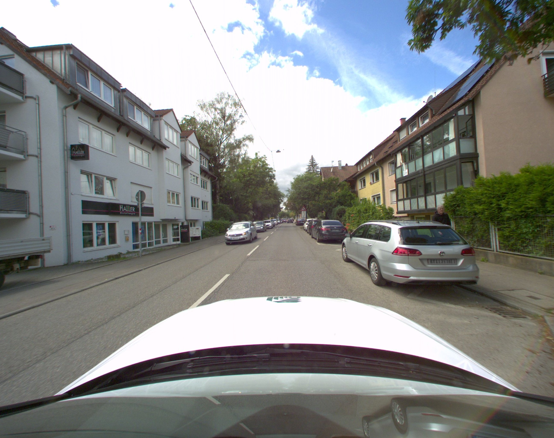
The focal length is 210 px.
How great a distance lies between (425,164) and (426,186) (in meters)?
1.49

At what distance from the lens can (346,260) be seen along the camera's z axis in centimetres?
738

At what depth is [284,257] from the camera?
8.27 m

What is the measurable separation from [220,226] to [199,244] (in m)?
8.62

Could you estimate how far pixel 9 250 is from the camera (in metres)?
5.47

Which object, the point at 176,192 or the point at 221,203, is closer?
the point at 176,192

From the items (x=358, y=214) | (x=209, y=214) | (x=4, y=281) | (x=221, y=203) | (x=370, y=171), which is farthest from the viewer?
(x=221, y=203)

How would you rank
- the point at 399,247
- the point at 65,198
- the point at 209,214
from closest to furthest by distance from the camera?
the point at 399,247
the point at 65,198
the point at 209,214

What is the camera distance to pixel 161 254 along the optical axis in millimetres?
10556

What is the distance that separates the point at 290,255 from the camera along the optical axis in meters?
8.75

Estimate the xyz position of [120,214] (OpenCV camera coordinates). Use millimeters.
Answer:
(-9683, -177, 12485)

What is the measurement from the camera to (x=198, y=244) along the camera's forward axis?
14.7 metres

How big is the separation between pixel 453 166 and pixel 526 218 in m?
9.68

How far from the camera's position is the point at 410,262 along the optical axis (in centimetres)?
394

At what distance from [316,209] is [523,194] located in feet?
69.9

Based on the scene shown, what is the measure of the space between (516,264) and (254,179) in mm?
37340

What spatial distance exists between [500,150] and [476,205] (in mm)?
7857

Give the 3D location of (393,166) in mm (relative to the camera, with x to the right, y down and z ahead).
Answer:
(11117, -4977, 20542)

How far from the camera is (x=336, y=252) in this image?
9.16 m

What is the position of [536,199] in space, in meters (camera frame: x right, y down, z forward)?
(5.77, -0.41, 4.68)

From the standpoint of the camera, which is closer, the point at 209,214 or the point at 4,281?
the point at 4,281

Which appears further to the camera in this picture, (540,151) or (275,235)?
(275,235)

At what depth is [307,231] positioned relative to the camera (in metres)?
21.6
